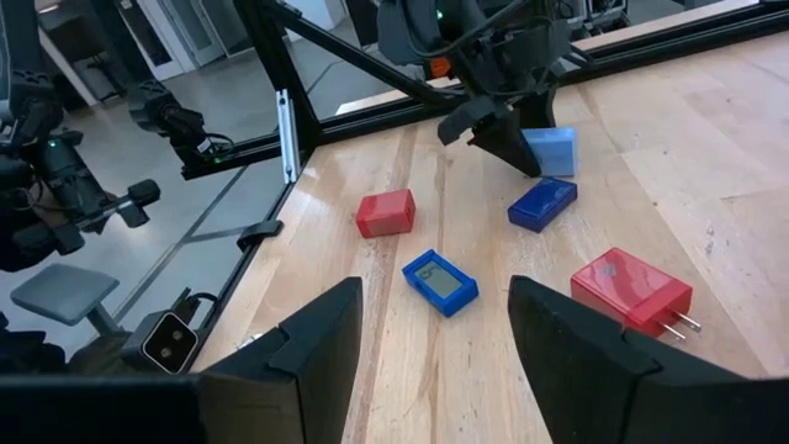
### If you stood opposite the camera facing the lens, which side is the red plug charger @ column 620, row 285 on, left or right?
Left.

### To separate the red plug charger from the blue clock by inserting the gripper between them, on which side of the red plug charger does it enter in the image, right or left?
Left.

